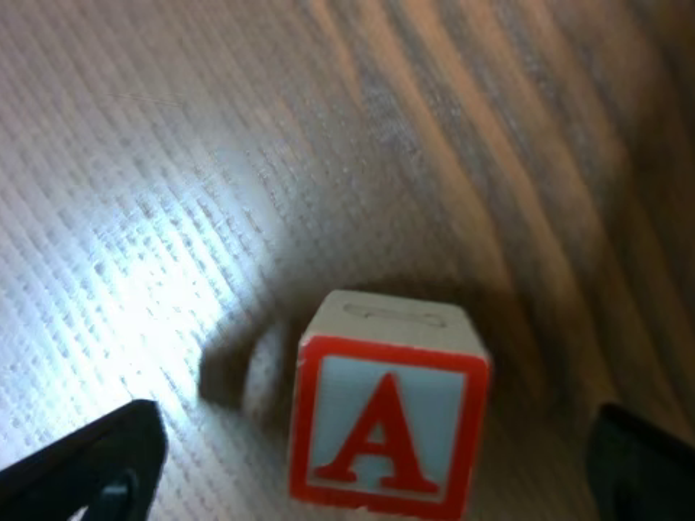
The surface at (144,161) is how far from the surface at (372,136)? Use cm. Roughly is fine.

5

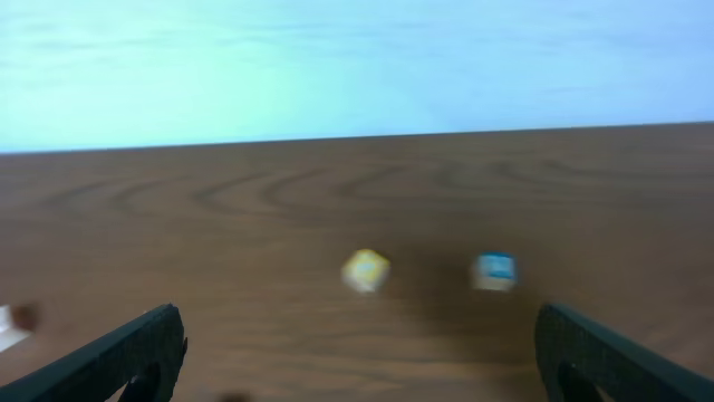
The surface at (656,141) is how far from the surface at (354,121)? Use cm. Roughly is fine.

47

